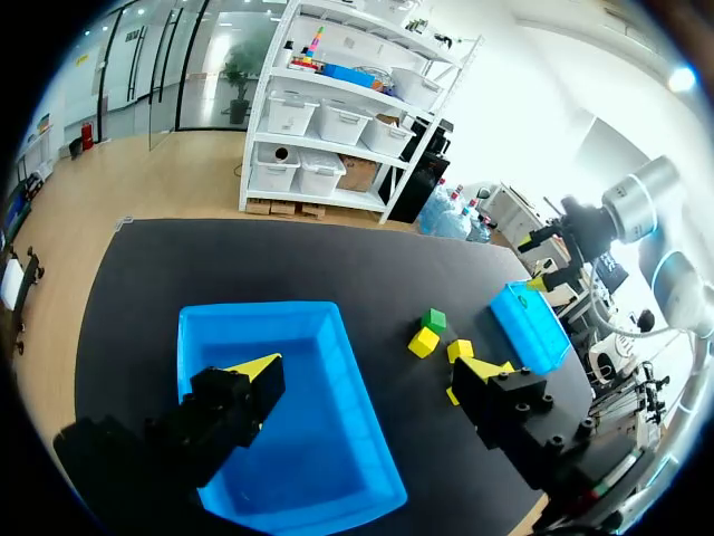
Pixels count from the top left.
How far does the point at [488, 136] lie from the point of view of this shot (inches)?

roughly 86.1 inches

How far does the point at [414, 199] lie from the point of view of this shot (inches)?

roughly 73.4 inches

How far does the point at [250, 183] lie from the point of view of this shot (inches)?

roughly 52.7 inches

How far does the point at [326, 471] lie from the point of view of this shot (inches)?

roughly 7.2 inches

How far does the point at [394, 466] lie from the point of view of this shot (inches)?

roughly 6.2 inches

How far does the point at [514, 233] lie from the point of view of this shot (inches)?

roughly 110.4 inches

